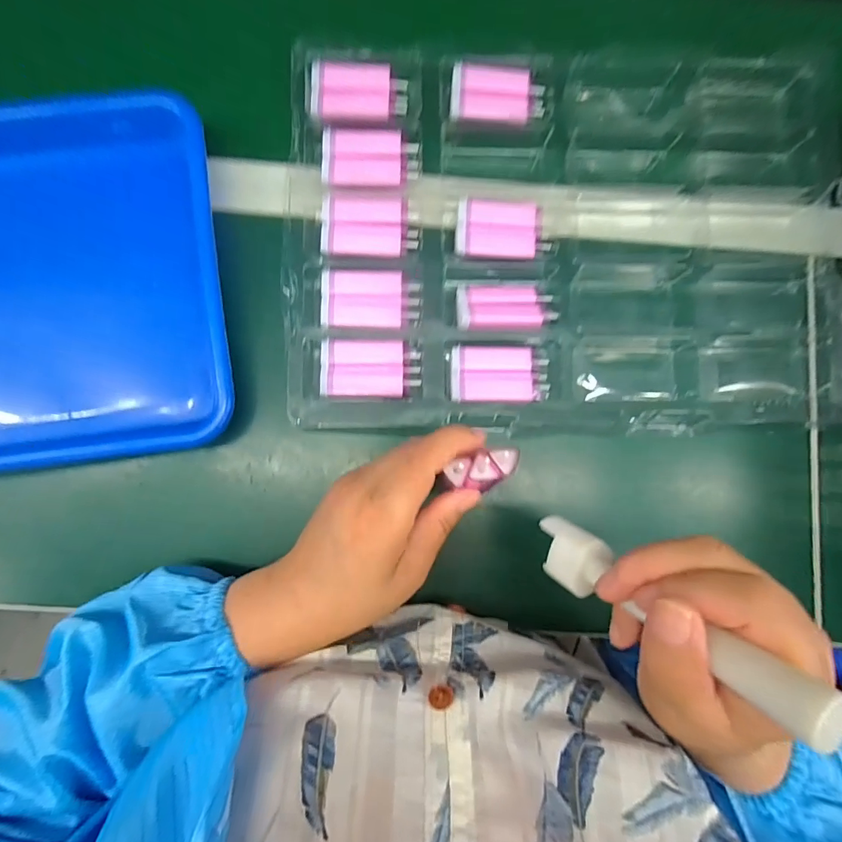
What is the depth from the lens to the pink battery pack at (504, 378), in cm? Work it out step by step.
Opposite edges: (449, 374), (544, 376)
Physical span parallel to the image plane ≈ 6.9 cm
Apparent span = √((544 − 449)² + (376 − 374)²) = 95 px
Focal length ≈ 450 px
Distance = focal length × physical span / apparent span = 450 × 6.9 / 95 = 32.7 cm
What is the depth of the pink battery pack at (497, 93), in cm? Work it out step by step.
Opposite edges: (450, 86), (545, 93)
Physical span parallel to the image plane ≈ 7.3 cm
Apparent span = √((545 − 450)² + (93 − 86)²) = 95 px
Distance = focal length × physical span / apparent span = 450 × 7.3 / 95 = 34.6 cm
